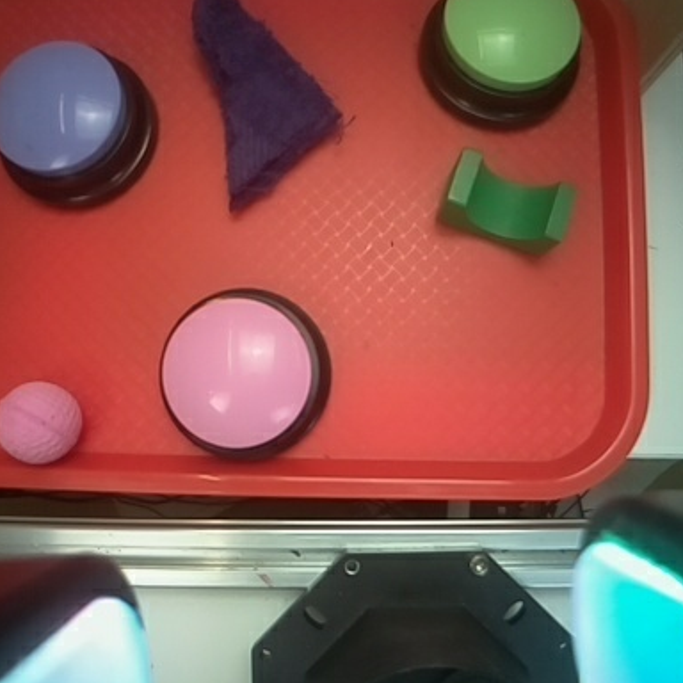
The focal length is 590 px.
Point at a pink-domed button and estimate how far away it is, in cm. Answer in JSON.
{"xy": [244, 376], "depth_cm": 27.4}
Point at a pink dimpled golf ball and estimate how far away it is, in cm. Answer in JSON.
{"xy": [40, 422], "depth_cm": 27.3}
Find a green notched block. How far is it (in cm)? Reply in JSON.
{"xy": [506, 200], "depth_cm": 29.5}
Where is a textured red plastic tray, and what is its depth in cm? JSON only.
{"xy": [409, 376], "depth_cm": 30.3}
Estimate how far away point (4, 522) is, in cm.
29.1
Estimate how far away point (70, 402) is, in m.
0.285
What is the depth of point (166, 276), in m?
0.305
